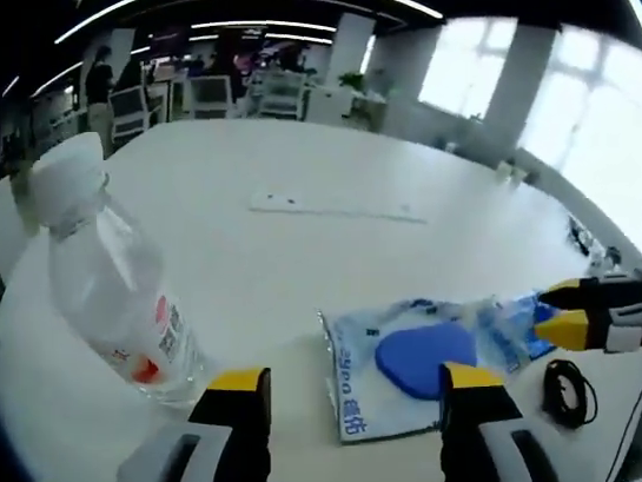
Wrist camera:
Check if the spot at pixel column 395, row 76 is closer to camera than the spot at pixel column 232, row 433.
A. No
B. Yes
A
What's the distance from my viewpoint to the spot at pixel column 424, row 64?
A. 609.3 centimetres
B. 324.8 centimetres
B
Compute the depth difference, the spot at pixel column 197, row 233 minus the spot at pixel column 396, row 367.
A. 18.2 centimetres
B. 30.7 centimetres
C. 10.8 centimetres
D. 51.6 centimetres
C
Depth to the spot at pixel column 492, row 384, please.
A. 6.7 centimetres
B. 10.5 centimetres
A
Less than 140 centimetres from the camera: is that where the spot at pixel column 279, row 107 is?
A. No
B. Yes
A
Could you tell me how far apart the spot at pixel column 279, row 107 and the spot at pixel column 396, row 367 really are?
A. 174.0 centimetres
B. 103.6 centimetres
C. 292.2 centimetres
D. 61.7 centimetres
C
